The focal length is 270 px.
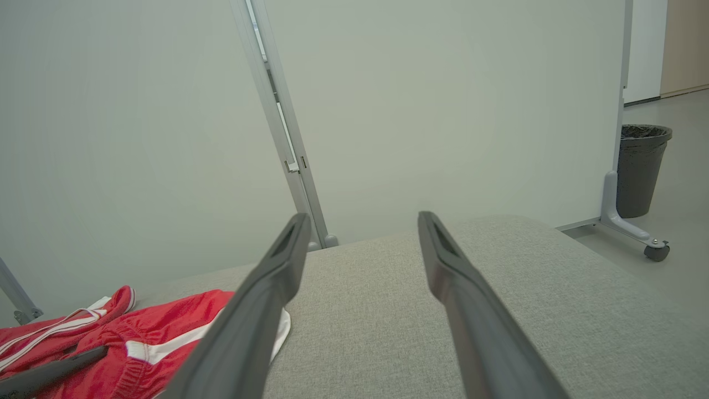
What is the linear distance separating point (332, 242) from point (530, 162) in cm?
62.2

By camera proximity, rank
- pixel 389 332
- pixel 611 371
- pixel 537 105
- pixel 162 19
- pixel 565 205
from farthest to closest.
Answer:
pixel 565 205 > pixel 537 105 > pixel 162 19 > pixel 389 332 > pixel 611 371

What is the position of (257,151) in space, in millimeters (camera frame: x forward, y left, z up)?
(726, 259, 123)

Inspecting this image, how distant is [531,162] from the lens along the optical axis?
2.577 feet

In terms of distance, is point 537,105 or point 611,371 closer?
point 611,371

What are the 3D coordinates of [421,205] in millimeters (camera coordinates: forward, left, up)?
(805, -196, -23)

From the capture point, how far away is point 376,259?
1.386ft

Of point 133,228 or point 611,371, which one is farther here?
point 133,228

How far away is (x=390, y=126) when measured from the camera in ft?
2.41

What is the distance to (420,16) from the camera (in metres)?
0.66

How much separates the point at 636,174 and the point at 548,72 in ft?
1.57

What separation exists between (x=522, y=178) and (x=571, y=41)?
375 mm

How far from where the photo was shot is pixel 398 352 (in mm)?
259

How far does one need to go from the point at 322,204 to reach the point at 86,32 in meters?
0.71

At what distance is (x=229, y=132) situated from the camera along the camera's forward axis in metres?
0.71

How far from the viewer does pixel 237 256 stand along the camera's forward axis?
0.81 meters

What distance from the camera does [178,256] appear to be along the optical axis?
2.611 feet

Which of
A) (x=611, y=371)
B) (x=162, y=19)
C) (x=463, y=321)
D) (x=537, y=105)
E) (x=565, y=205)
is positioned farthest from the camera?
(x=565, y=205)

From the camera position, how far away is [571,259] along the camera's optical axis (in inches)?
13.03

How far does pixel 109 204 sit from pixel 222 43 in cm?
54.2

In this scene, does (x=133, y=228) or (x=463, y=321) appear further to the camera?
(x=133, y=228)

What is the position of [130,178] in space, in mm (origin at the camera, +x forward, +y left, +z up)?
(722, 608, 51)

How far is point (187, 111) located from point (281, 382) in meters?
0.68
